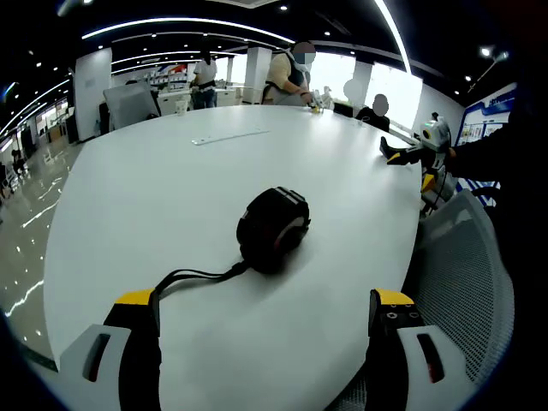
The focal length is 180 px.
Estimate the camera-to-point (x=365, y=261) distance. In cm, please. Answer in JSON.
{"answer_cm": 24.3}
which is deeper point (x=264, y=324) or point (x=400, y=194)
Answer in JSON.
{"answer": "point (x=400, y=194)"}
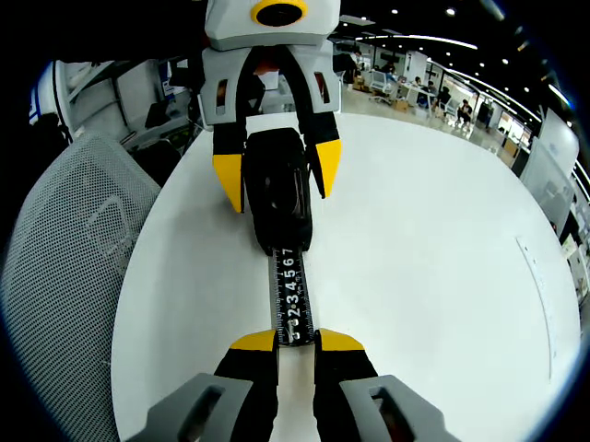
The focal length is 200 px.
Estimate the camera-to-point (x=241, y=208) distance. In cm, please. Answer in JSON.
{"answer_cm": 15.7}
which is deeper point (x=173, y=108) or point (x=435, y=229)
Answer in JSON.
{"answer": "point (x=173, y=108)"}
